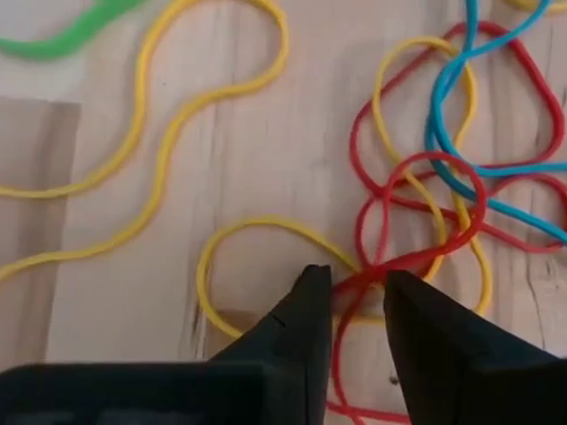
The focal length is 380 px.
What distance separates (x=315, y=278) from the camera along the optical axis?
0.096 metres

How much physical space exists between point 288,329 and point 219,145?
0.214 ft

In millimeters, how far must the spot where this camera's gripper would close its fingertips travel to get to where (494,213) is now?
44

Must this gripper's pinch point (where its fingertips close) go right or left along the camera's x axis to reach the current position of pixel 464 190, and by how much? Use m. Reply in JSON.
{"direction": "right", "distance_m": 0.030}

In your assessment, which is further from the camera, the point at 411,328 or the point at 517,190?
the point at 517,190

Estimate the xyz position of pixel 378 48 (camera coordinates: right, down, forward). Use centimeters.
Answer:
(2.9, -5.0, 11.5)

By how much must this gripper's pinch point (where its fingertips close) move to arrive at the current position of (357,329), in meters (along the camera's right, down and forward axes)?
(-0.001, 0.015, 0.000)

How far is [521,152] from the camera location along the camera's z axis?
109 mm

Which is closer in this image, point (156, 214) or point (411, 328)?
point (411, 328)

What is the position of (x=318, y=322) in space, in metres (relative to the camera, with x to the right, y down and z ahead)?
(0.007, 0.021, 0.072)

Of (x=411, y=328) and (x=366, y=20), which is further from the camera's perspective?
(x=366, y=20)

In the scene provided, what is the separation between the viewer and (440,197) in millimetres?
109

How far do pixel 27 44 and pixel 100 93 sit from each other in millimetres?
27

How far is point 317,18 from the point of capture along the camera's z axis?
11.7cm

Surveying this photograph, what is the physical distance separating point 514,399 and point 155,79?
118mm

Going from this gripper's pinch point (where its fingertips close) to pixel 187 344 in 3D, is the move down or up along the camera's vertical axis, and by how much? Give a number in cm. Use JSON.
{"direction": "down", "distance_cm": 1.8}

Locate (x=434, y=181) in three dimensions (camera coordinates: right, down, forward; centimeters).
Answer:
(4.5, -0.9, 11.0)

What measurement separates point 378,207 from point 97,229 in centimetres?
8.1

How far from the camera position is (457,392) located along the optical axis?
0.188ft

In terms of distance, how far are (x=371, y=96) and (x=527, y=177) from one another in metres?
0.053

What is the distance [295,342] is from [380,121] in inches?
2.87

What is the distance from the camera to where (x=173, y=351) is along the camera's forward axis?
11.0 cm

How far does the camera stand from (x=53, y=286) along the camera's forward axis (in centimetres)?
11.4

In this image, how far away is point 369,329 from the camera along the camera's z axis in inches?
4.21

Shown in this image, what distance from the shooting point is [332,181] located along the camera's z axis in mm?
112
